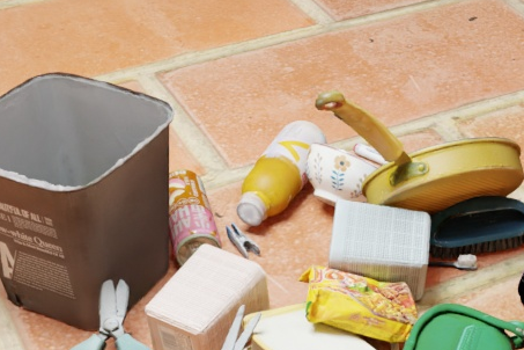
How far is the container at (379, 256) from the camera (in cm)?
122.6
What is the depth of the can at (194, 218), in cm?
130.5
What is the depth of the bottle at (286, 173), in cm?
137.6
